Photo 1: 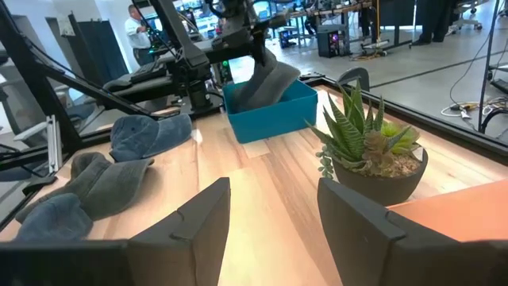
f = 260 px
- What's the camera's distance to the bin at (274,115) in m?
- about 0.505 meters
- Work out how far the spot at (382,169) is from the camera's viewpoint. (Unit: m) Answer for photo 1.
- about 0.261 meters
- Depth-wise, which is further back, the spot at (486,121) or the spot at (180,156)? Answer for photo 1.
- the spot at (486,121)
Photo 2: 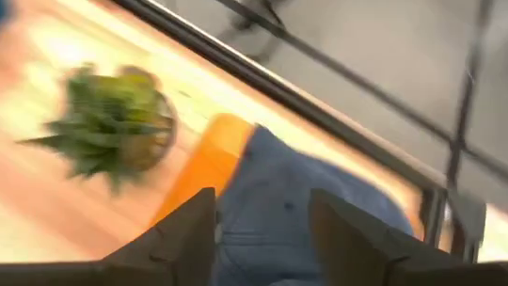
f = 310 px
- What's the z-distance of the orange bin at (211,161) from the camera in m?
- about 0.334 meters
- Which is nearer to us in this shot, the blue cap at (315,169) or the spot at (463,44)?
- the blue cap at (315,169)
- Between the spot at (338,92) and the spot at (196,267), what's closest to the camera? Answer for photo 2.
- the spot at (196,267)
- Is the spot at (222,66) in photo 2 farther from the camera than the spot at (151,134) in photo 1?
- nope
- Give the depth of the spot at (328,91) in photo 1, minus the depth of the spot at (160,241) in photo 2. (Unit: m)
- 0.632 meters
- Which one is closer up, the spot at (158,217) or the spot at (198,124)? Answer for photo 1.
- the spot at (158,217)
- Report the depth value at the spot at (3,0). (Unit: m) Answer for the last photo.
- about 0.336 meters
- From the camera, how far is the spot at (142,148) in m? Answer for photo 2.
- about 0.267 meters
